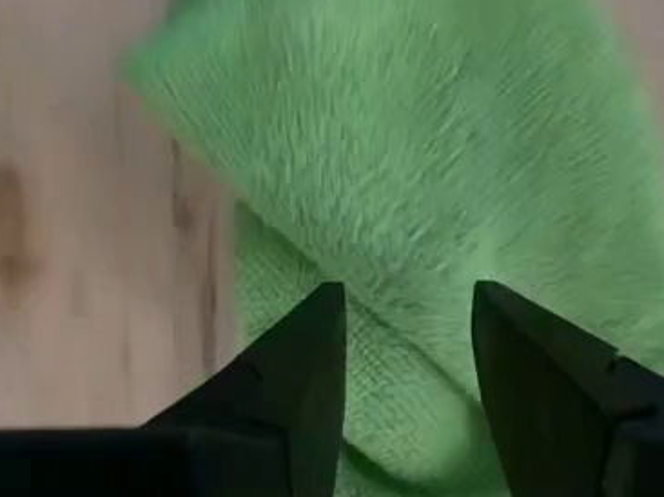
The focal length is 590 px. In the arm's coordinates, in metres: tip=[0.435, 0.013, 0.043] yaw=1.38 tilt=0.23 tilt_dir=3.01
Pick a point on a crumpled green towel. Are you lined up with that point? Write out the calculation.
Crumpled green towel: at (441, 116)
Where the gripper would land: (412, 283)
Error right in the picture ≈ 0.007 m
Error up in the picture ≈ 0.035 m
Picture right, in the arm's axes = (cos(yaw), sin(yaw)) = (cos(1.38), sin(1.38)) = (0.190, 0.982)
Picture up, in the arm's axes = (-sin(yaw), cos(yaw)) = (-0.982, 0.190)
Move = error right × picture right + error up × picture up = 0.007 × (0.190, 0.982) + 0.035 × (-0.982, 0.190) = (-0.033, 0.014) m
New position = tip + move = (0.435, 0.013) + (-0.033, 0.014) = (0.402, 0.027) m
Length of the move = √((-0.033)² + 0.014²) = 0.036 m
Lined up (within 0.02 m)? 0.036 ≥ 0.02, so no
